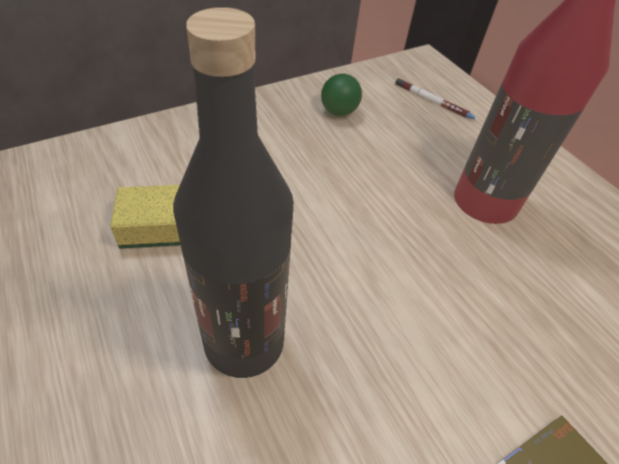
Q1. Tell me the distance from the camera to the surface at column 511, row 235. Round it.
A1. 54 centimeters

Q2. Say the depth of the surface at column 257, row 268. Round it.
A2. 29 centimeters

Q3. Which is the far one, the surface at column 600, row 103 or the bottle at column 233, row 205?
A3. the surface at column 600, row 103

Q4. Measure the straight-line distance from the sponge at column 144, row 217 to the pen at column 434, row 99. Round it.
A4. 45 centimeters

Q5. Does the sponge at column 144, row 217 fall at a range of less than 110 centimeters from the camera?
A5. yes

